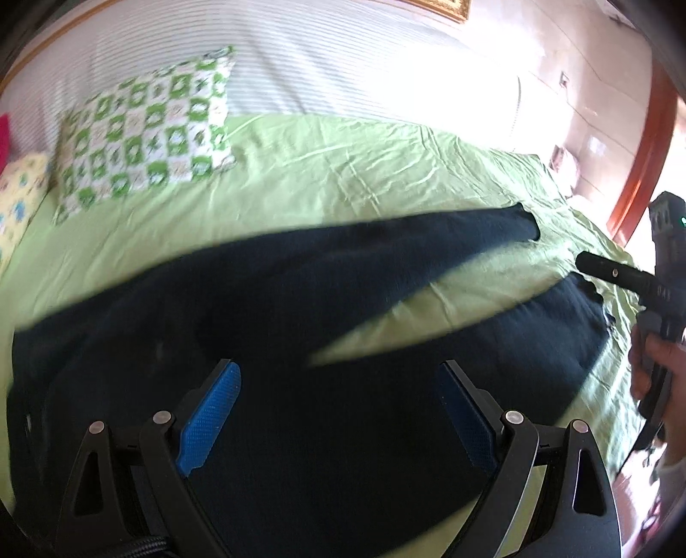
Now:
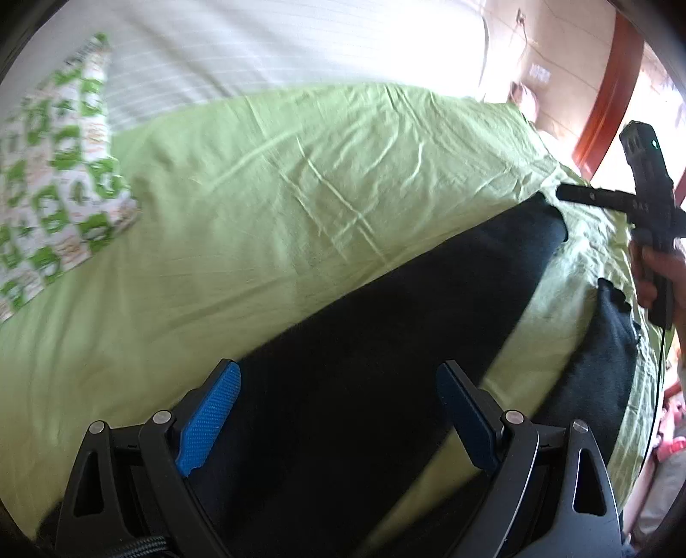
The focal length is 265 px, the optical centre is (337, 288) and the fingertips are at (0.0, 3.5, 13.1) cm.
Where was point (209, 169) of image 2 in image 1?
[285, 153]
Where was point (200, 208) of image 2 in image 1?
[274, 172]
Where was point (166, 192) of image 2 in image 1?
[254, 158]
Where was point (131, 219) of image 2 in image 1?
[228, 167]
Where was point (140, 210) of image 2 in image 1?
[235, 163]
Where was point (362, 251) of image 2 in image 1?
[368, 211]
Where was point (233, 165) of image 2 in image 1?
[301, 155]
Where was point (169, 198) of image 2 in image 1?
[255, 162]
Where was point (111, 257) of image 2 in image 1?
[206, 183]
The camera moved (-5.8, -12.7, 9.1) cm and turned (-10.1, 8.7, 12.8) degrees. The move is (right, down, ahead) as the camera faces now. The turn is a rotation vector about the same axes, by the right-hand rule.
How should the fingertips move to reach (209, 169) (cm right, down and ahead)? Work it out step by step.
In image 1: (285, 153)
Lens distortion: too large to triangulate
Estimated depth ≈ 23.3 cm
Right of the camera ≈ -13.3 cm
Down from the camera ≈ -12.4 cm
From the fingertips = (right, down, depth) - fingertips = (-13.3, -12.4, 23.3) - (0.0, 3.5, 13.1) = (-13.3, -15.9, 10.2) cm
Between the fingers? no
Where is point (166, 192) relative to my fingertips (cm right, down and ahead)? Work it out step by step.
In image 1: (254, 158)
Lens distortion: too large to triangulate
Estimated depth ≈ 21.1 cm
Right of the camera ≈ -17.0 cm
Down from the camera ≈ -9.5 cm
From the fingertips = (right, down, depth) - fingertips = (-17.0, -9.5, 21.1) - (0.0, 3.5, 13.1) = (-17.0, -13.0, 8.0) cm
Between the fingers? no
